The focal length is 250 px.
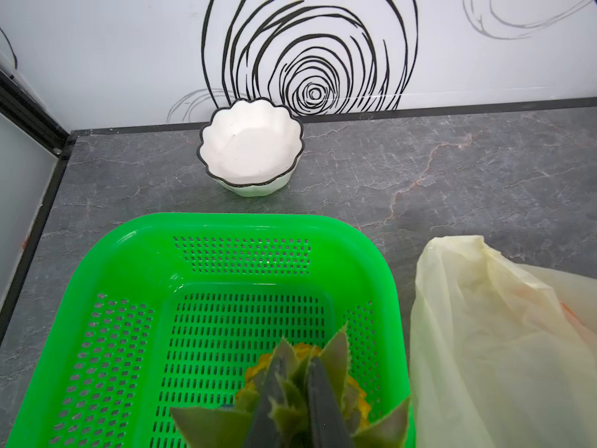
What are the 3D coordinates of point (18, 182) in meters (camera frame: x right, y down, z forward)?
(-0.416, -0.058, 0.364)

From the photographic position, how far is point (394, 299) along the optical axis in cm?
19.8

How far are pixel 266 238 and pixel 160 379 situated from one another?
0.585 feet

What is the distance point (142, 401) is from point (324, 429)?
10.66 inches

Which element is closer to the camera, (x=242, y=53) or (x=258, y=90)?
(x=242, y=53)

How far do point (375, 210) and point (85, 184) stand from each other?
0.41 meters

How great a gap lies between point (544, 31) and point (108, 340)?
25.04 inches

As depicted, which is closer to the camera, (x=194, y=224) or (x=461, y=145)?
(x=194, y=224)

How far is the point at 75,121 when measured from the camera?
1.344ft

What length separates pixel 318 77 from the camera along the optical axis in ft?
1.28

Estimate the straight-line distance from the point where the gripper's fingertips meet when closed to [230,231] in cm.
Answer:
15.1

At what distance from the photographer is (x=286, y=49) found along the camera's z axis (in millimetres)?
352

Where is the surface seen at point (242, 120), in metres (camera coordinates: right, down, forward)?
(-0.083, -0.145, 0.372)

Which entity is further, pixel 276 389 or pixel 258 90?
pixel 258 90

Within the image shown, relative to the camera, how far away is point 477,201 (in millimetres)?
344

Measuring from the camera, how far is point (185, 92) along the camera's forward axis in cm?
38.7

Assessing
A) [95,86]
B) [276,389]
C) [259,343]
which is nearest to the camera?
[276,389]

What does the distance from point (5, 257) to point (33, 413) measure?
29.6 centimetres

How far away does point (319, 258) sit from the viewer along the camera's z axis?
0.25 metres

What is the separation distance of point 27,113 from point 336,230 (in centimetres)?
47.8

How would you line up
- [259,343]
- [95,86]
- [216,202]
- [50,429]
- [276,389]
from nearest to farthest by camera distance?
[276,389] < [50,429] < [259,343] < [216,202] < [95,86]

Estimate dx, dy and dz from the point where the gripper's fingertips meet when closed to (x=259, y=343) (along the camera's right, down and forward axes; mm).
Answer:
(-40, 68, 171)

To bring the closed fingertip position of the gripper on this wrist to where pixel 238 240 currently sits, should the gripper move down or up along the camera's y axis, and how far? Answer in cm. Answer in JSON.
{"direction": "up", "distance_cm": 3.7}

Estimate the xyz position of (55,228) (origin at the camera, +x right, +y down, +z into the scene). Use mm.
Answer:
(-324, 6, 327)

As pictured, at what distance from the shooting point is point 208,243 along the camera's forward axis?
0.24 meters

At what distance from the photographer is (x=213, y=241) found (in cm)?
23.6

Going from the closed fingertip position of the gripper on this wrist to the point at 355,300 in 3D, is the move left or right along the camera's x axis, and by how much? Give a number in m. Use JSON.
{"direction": "right", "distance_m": 0.055}
